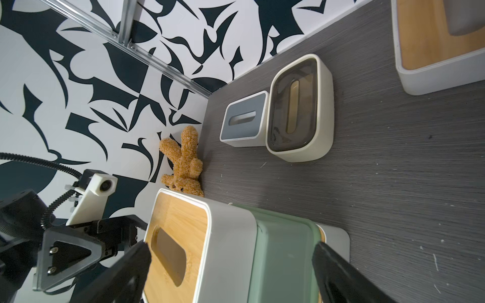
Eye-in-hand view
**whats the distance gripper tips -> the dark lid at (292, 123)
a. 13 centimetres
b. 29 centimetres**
b

